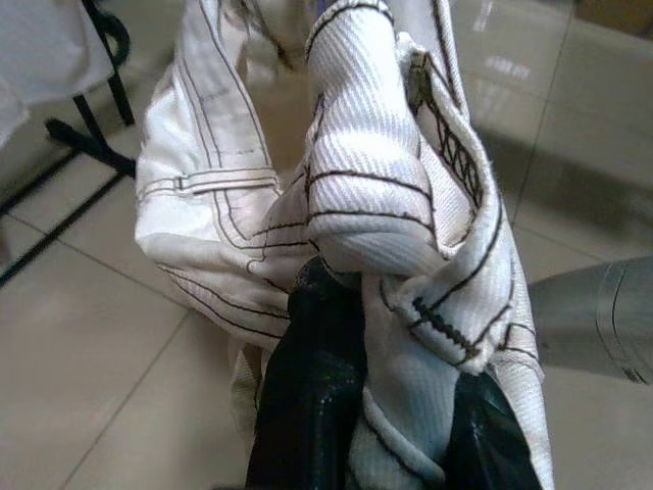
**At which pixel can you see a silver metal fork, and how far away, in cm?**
No silver metal fork in view, so I can't say.

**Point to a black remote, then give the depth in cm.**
I don't see any black remote in this image.

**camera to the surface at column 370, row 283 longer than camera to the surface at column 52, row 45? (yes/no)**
no

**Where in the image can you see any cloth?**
column 377, row 195

